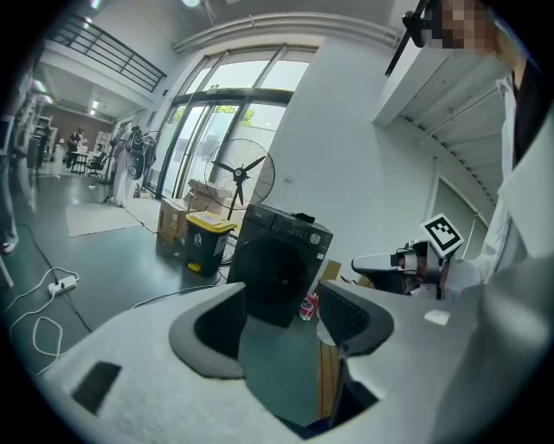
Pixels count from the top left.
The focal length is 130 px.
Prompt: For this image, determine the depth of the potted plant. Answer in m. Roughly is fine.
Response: Not visible.

Prompt: Can you measure the point at <263, 173> to the point at <260, 181>, in m? Roughly is fine.
Response: 0.1

Prompt: Distance of the point at <188, 237> from the lens, in m? Roughly is fine.
Response: 1.1

Prompt: Is there a standing fan in this image? True or false?
Response: True.

